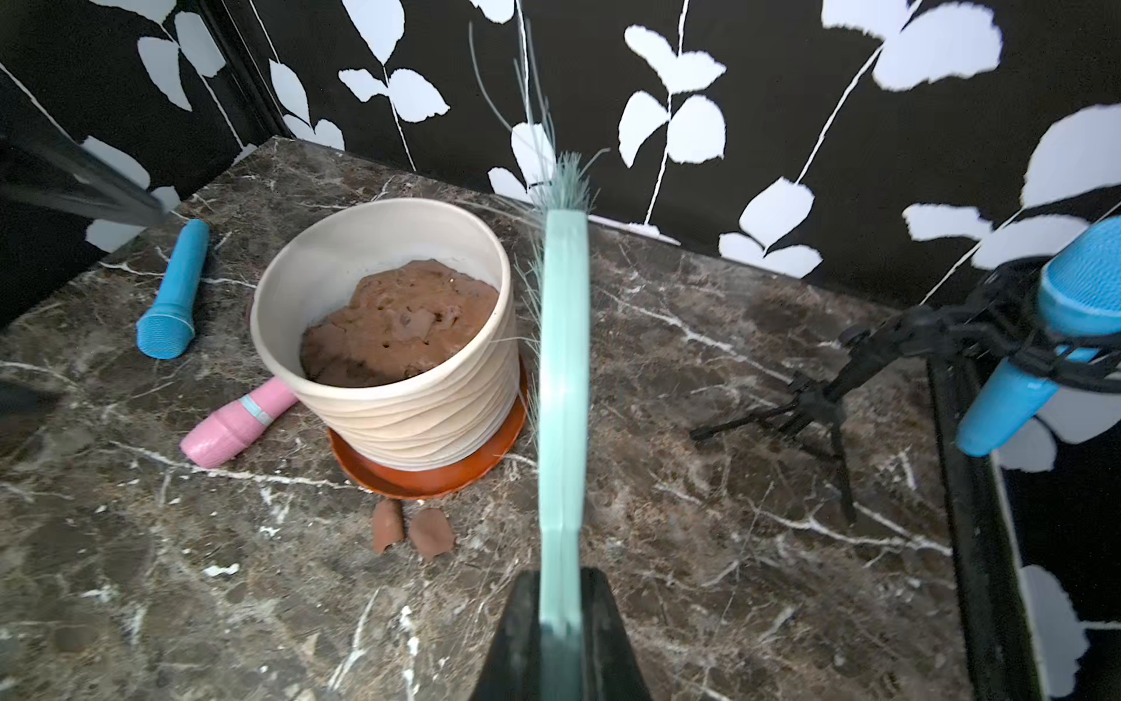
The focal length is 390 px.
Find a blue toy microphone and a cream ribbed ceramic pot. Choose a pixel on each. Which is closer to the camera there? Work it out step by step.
Blue toy microphone: pixel (165, 327), depth ≈ 45.9 cm
Cream ribbed ceramic pot: pixel (418, 422), depth ≈ 29.8 cm
Depths: 29.8 < 45.9
Closer: cream ribbed ceramic pot
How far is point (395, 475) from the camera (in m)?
0.387
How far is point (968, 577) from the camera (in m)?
0.373
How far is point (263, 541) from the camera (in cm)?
37.4
